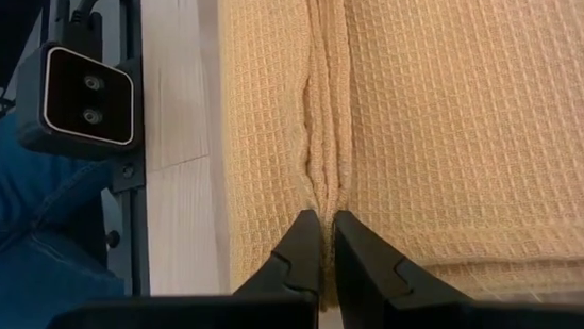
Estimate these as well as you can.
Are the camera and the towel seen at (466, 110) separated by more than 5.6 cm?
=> Yes.
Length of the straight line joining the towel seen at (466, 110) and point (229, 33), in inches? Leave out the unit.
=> 4.2
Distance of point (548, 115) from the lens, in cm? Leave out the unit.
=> 10.9
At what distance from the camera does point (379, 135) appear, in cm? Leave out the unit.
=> 12.8
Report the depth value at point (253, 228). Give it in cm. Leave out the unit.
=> 12.9
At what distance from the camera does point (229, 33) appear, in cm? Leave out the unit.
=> 15.7
